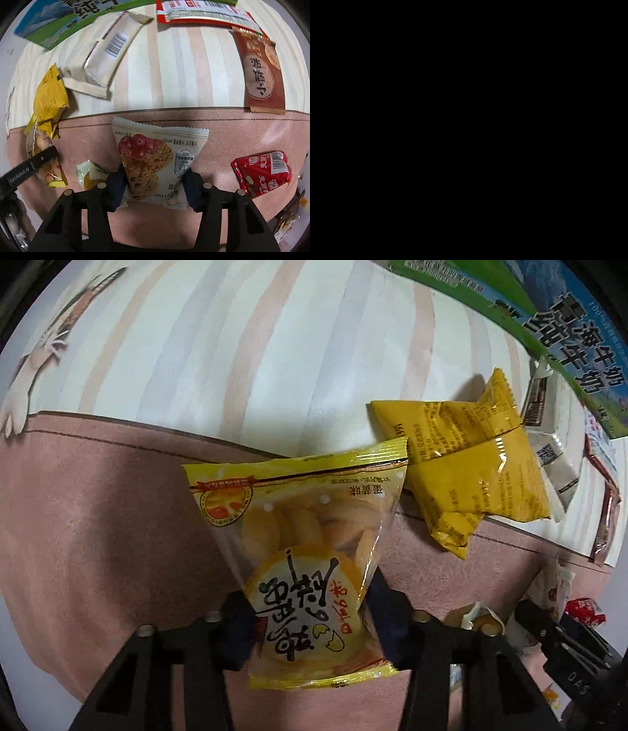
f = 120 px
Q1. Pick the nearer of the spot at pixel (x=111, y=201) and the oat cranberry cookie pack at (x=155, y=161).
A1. the spot at pixel (x=111, y=201)

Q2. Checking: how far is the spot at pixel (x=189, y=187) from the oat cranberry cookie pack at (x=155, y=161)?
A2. 0.035 m

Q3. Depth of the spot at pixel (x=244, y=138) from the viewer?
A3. 0.107 m

